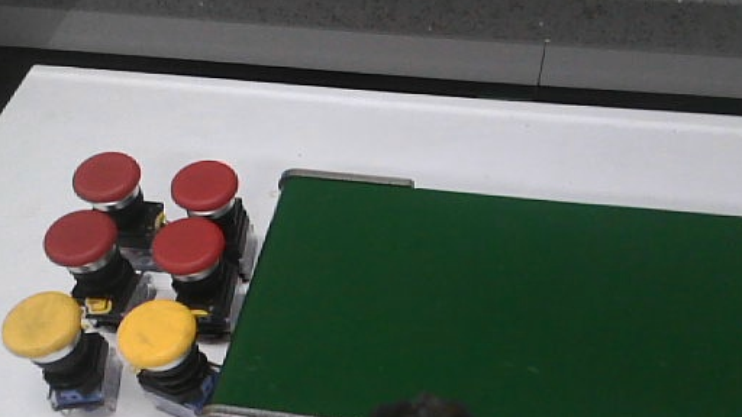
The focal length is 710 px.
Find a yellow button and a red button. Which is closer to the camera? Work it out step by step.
Yellow button: at (42, 326), depth ≈ 35.3 cm
Red button: at (107, 175), depth ≈ 41.0 cm
Compare the depths: 35.3 < 41.0
Answer: yellow button
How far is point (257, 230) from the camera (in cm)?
48.4
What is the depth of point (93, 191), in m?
0.403
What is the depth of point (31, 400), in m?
0.413
